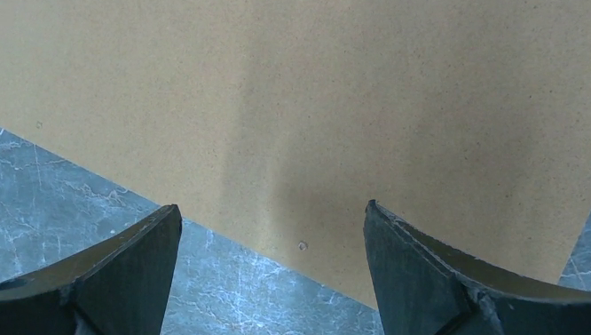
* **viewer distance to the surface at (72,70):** 233 mm
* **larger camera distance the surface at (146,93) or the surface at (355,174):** The surface at (146,93)
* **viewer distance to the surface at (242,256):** 200 mm
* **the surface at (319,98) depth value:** 183 mm
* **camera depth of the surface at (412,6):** 169 mm
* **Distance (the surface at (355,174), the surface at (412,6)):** 77 mm
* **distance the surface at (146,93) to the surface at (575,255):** 217 mm
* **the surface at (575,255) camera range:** 154 mm
